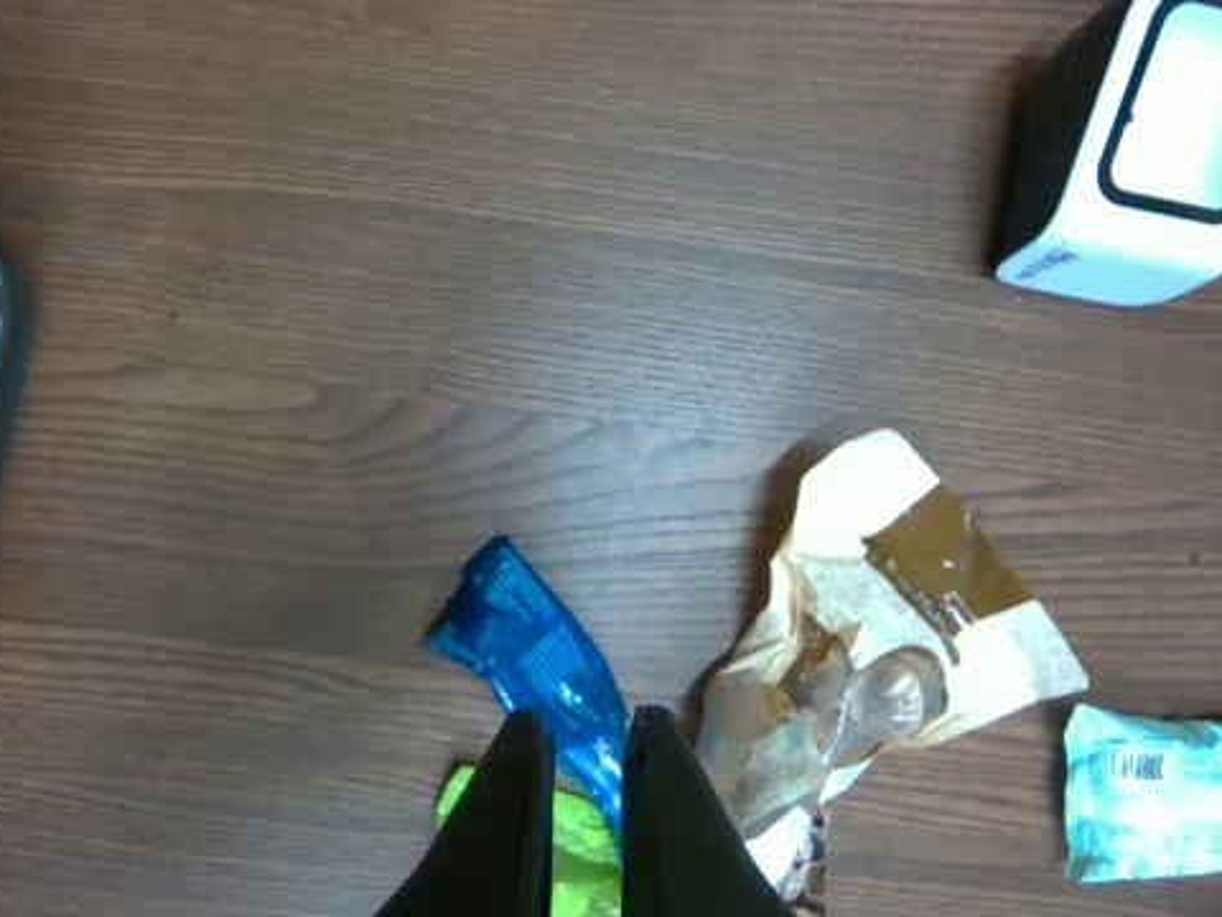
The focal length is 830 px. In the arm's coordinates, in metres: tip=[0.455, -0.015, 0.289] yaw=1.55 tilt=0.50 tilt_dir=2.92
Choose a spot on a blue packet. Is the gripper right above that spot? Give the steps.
Blue packet: pixel (507, 632)
Where the gripper would land: (505, 558)
Offset right in the picture: about 0.001 m
Offset up in the picture: about -0.031 m
Picture right, in the arm's axes = (cos(yaw), sin(yaw)) = (cos(1.55), sin(1.55)) = (0.021, 1.000)
Picture up, in the arm's axes = (-sin(yaw), cos(yaw)) = (-1.000, 0.021)
Move = offset right * picture right + offset up * picture up = 0.001 * (0.021, 1.000) + (-0.031) * (-1.000, 0.021) = (0.031, 0.000) m
Target = tip + move = (0.455, -0.015) + (0.031, 0.000) = (0.486, -0.015) m
Distance to move = sqrt(0.031^2 + 0.000^2) = 0.031 m
Lined up (within 0.02 m)? 0.031 >= 0.02, so no
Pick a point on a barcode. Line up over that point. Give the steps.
Barcode: pixel (1136, 765)
Where the gripper would land: (505, 558)
Offset right in the picture: about 0.294 m
Offset up in the picture: about -0.095 m
Picture right, in the arm's axes = (cos(yaw), sin(yaw)) = (cos(1.55), sin(1.55)) = (0.021, 1.000)
Picture up, in the arm's axes = (-sin(yaw), cos(yaw)) = (-1.000, 0.021)
Move = offset right * picture right + offset up * picture up = 0.294 * (0.021, 1.000) + (-0.095) * (-1.000, 0.021) = (0.101, 0.292) m
Target = tip + move = (0.455, -0.015) + (0.101, 0.292) = (0.556, 0.277) m
Distance to move = sqrt(0.101^2 + 0.292^2) = 0.309 m
Lined up already (within 0.02 m)? 0.309 >= 0.02, so no
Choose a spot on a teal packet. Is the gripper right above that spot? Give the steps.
Teal packet: pixel (1197, 801)
Where the gripper would land: (505, 558)
Offset right in the picture: about 0.320 m
Offset up in the picture: about -0.110 m
Picture right, in the arm's axes = (cos(yaw), sin(yaw)) = (cos(1.55), sin(1.55)) = (0.021, 1.000)
Picture up, in the arm's axes = (-sin(yaw), cos(yaw)) = (-1.000, 0.021)
Move = offset right * picture right + offset up * picture up = 0.320 * (0.021, 1.000) + (-0.110) * (-1.000, 0.021) = (0.117, 0.318) m
Target = tip + move = (0.455, -0.015) + (0.117, 0.318) = (0.572, 0.303) m
Distance to move = sqrt(0.117^2 + 0.318^2) = 0.339 m
Lined up (within 0.02 m)? 0.339 >= 0.02, so no
